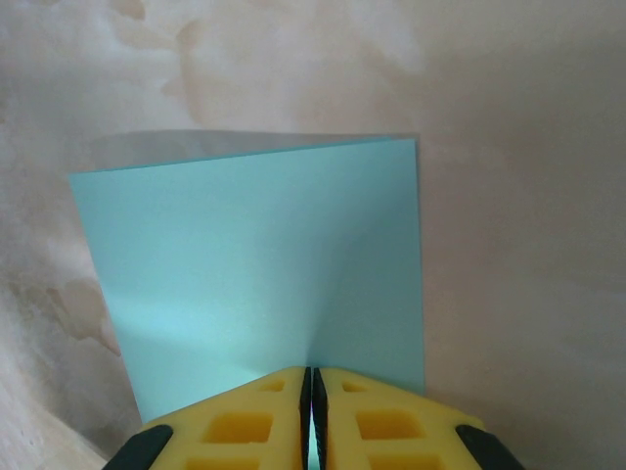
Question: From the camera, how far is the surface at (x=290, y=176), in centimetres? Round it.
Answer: Looks like 8 centimetres.

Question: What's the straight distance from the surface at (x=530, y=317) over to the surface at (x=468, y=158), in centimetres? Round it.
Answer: approx 3 centimetres

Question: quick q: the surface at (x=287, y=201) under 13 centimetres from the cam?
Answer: yes

